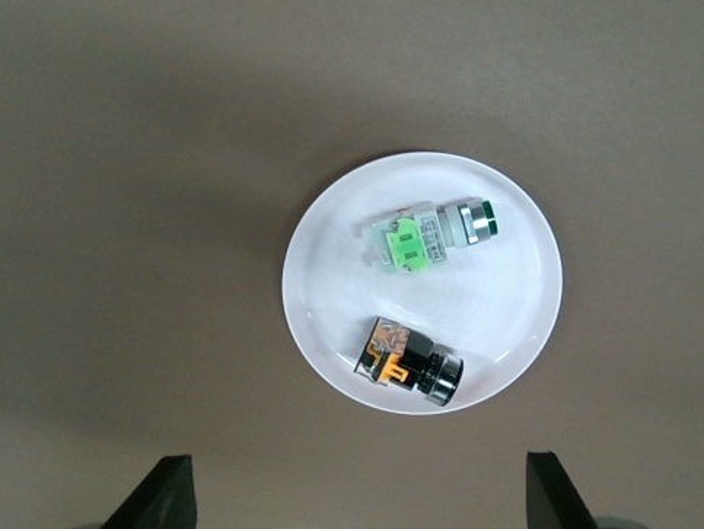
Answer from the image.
The distance between the camera and pixel (650, 452) comes out to 41.4 cm.
Pixel (228, 367) appears at a camera distance of 41.5 cm.
The depth of pixel (389, 376) is 37.3 cm.
Seen from the camera, pixel (244, 277) lies at a depth of 39.3 cm.
The distance separating pixel (228, 367) and pixel (353, 283) is roughly 11.3 cm.
